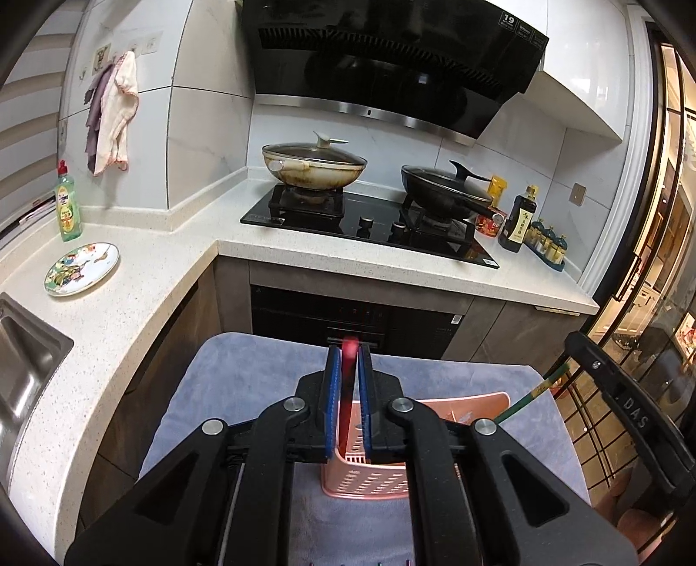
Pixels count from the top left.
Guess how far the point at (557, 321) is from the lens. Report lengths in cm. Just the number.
74.5
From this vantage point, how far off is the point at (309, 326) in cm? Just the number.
72.8
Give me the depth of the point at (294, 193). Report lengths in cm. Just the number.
80.3
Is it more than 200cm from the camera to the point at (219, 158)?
nope
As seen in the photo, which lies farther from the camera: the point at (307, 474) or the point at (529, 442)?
point at (529, 442)
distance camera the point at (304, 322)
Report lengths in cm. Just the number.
72.1
